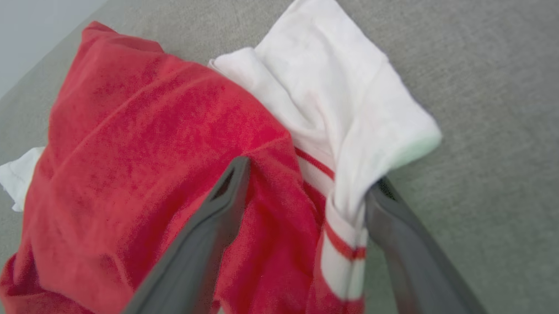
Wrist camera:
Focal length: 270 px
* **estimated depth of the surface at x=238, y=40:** 7.1 in
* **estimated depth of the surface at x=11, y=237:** 10.0 in
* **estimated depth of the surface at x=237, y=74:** 6.0 in
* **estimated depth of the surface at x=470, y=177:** 4.1 in
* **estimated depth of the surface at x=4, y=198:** 11.2 in
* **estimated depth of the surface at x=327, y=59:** 5.4 in
